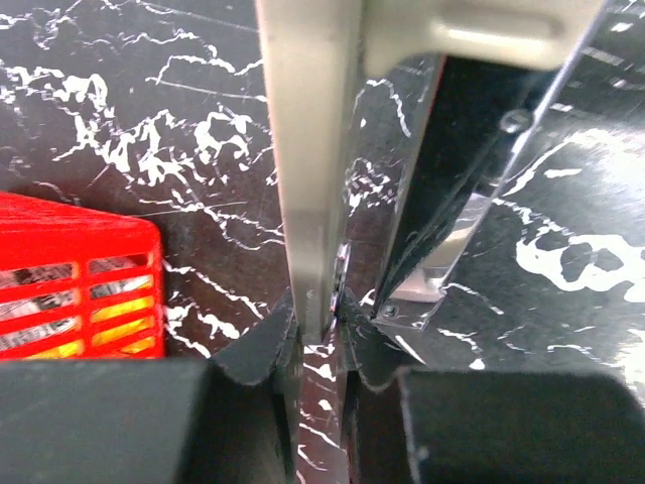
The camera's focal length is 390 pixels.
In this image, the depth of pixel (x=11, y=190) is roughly 362 mm.
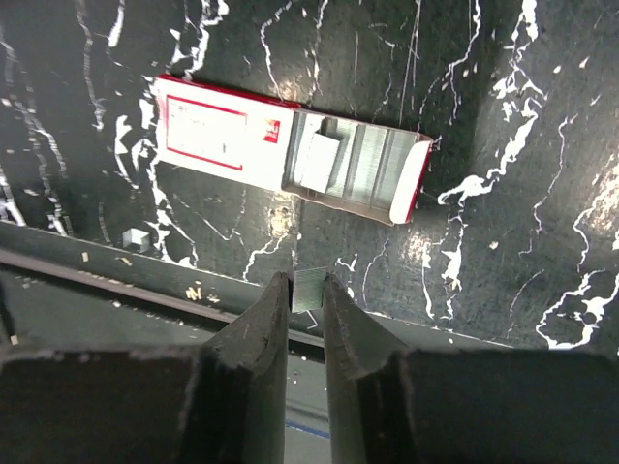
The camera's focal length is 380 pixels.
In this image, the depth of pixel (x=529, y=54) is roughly 139 mm.
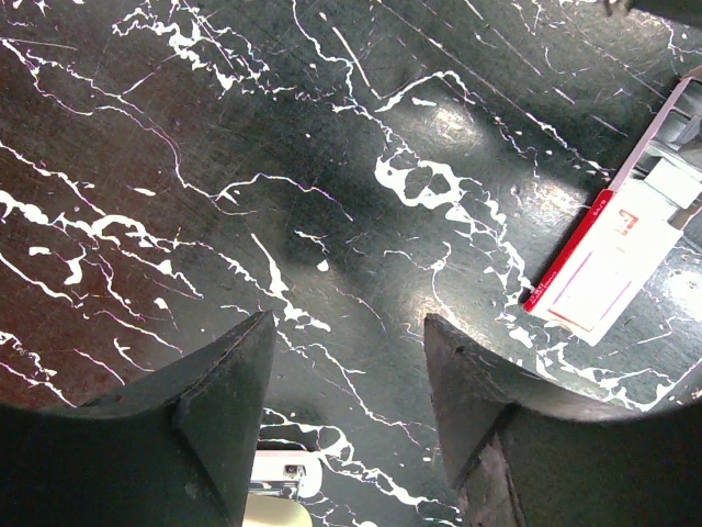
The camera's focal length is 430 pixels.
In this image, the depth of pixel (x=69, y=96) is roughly 198 mm.
